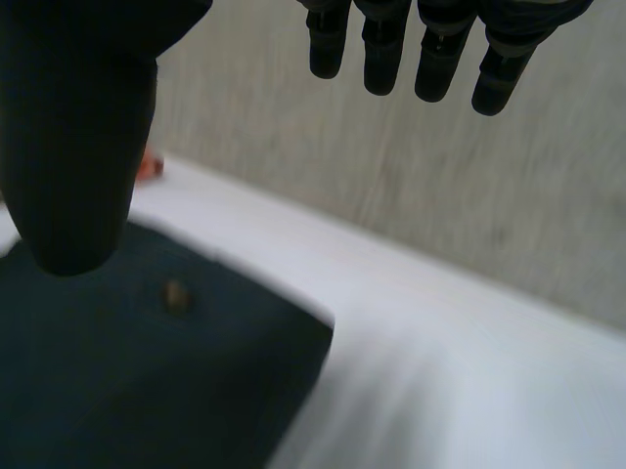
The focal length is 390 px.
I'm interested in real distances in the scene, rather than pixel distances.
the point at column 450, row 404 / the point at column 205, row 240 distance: 333mm.
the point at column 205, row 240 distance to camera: 492mm.
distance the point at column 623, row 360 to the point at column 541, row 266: 145mm.
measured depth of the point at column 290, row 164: 716mm.
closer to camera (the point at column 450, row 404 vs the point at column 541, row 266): The point at column 450, row 404.
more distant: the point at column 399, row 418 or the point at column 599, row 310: The point at column 599, row 310.
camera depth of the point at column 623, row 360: 484mm.
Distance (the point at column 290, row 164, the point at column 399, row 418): 523mm.
